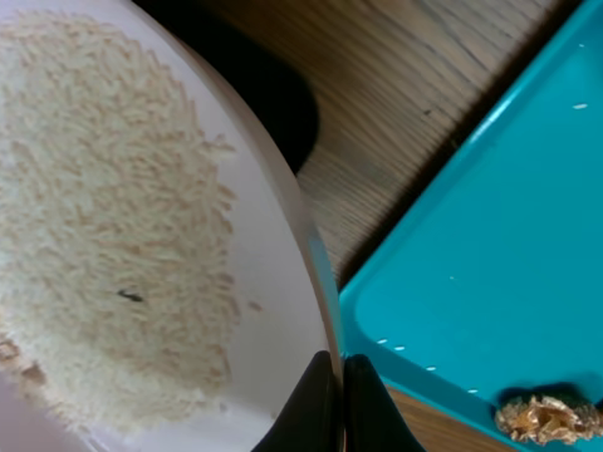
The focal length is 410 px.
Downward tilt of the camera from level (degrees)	60
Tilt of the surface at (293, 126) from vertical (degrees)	88
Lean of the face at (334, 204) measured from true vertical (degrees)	90
